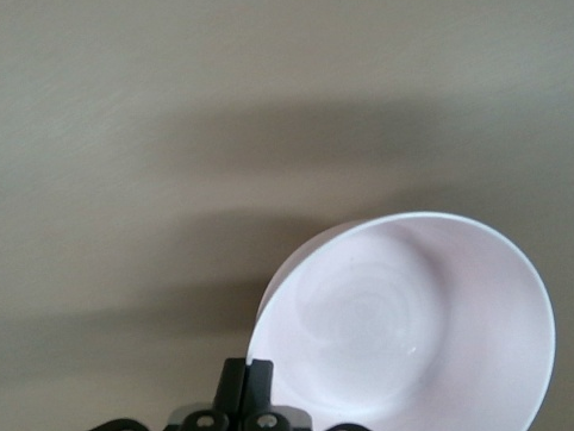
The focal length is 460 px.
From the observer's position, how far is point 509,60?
0.733 feet

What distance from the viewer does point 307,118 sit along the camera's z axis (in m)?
0.214

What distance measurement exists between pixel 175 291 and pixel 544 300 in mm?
155

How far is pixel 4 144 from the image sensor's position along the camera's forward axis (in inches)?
7.74

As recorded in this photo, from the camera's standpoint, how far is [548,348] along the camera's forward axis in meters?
0.170

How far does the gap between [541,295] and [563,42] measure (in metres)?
0.132

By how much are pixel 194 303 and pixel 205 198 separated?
0.167 feet

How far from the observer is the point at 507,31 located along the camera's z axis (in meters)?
0.221

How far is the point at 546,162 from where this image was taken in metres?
0.234

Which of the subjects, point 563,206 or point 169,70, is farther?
point 563,206

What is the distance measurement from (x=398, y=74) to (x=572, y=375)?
19.3cm

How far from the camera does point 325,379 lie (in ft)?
0.681

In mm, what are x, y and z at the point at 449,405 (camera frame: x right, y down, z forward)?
(69, 80, 193)

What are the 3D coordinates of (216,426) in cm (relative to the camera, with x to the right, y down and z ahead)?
(-1.8, 5.3, 11.3)

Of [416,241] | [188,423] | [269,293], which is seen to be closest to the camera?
[188,423]

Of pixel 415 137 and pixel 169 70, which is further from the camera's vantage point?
pixel 415 137

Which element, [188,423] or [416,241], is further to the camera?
[416,241]

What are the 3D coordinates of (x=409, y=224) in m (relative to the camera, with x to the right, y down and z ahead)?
(0.050, 0.004, 0.191)

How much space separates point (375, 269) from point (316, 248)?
49mm

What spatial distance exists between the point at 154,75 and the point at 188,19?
1.11 inches

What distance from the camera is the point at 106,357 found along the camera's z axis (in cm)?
21.8

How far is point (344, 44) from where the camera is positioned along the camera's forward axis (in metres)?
0.211

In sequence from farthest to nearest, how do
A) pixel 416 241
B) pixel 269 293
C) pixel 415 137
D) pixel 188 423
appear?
pixel 415 137 > pixel 416 241 > pixel 269 293 > pixel 188 423
